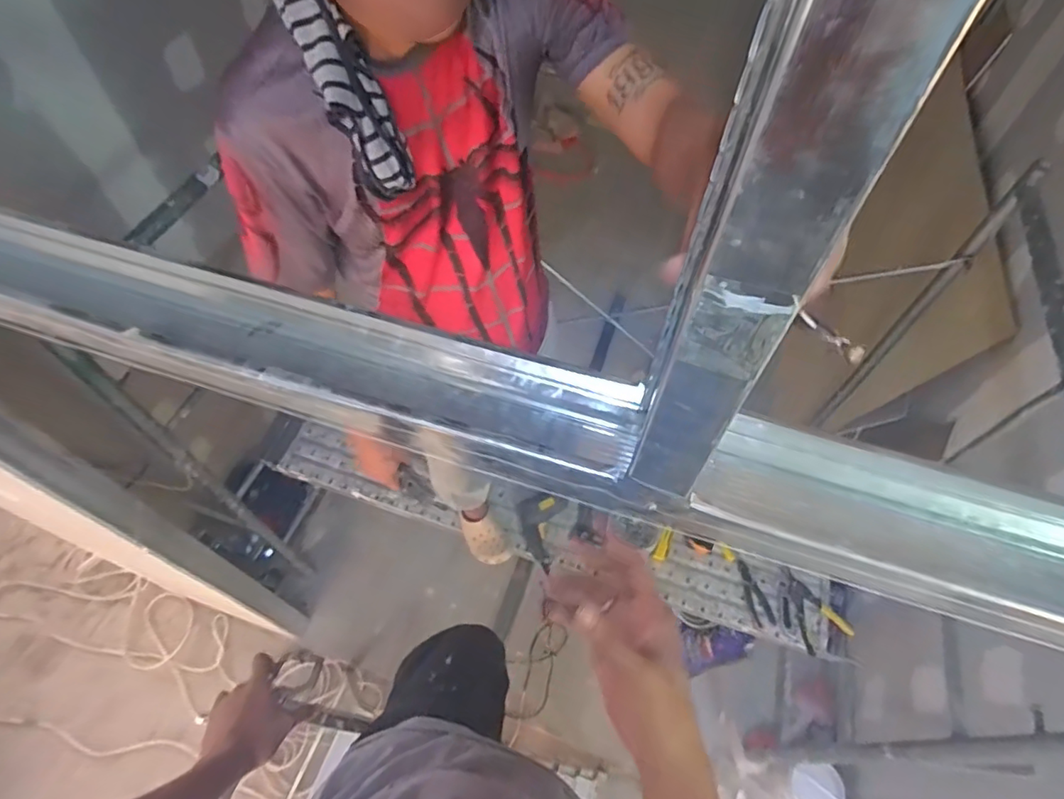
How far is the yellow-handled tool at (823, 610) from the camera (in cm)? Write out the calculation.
Edges: (794, 569), (814, 656)
Real size parallel to the image plane ≈ 24.5 cm
Apparent size = sqrt((814 - 794)^2 + (656 - 569)^2) = 89 px
Focal length ≈ 560 px
Depth = focal length * real size / apparent size = 560 * 24.5 / 89 = 154.2 cm
